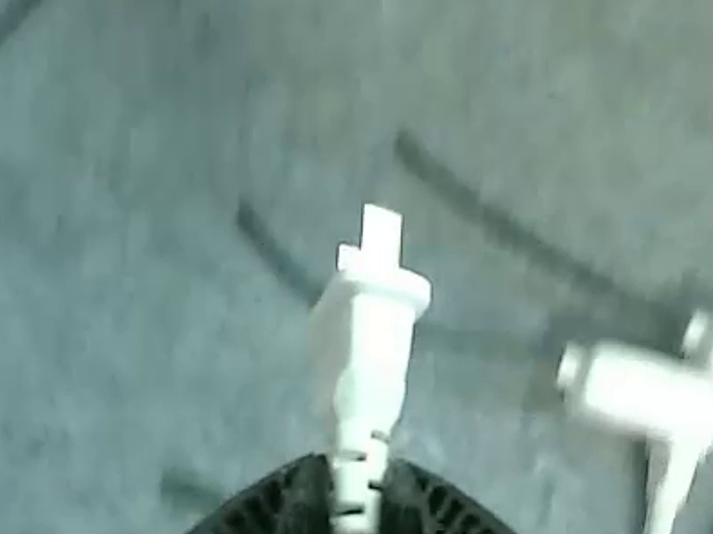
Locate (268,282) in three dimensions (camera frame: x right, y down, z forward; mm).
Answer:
(-31, 5, 288)

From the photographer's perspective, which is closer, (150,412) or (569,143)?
(150,412)

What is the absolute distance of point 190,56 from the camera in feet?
1.019

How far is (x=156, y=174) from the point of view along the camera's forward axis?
11.68 inches

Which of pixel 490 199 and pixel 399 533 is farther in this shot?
pixel 490 199

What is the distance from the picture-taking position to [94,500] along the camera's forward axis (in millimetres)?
262

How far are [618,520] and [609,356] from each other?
5.9cm

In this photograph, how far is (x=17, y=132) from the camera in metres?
0.298

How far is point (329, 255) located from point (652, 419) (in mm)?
123

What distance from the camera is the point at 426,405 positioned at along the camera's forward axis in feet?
0.910

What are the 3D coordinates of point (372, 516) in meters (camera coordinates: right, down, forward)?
(0.002, 0.037, 0.118)

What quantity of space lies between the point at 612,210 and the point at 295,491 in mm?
224

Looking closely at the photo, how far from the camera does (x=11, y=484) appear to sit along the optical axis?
0.263 m

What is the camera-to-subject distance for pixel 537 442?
276mm

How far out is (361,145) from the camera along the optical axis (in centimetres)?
30.5

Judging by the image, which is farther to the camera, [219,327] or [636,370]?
[219,327]

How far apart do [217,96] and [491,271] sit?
118 mm
